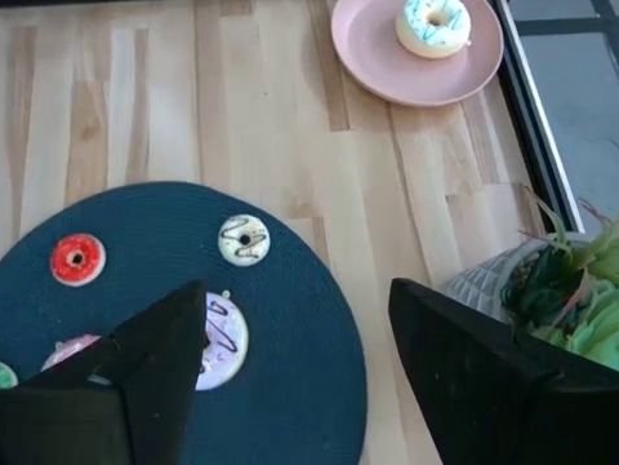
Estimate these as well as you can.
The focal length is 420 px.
<question>Is the white donut at 245,234 less than 0.11 m in width? (Y/N)</question>
<answer>Y</answer>
<question>Regarding the picture, is the white-frosted donut at 227,333 down or up from the white donut at 245,234?</question>
<answer>Down</answer>
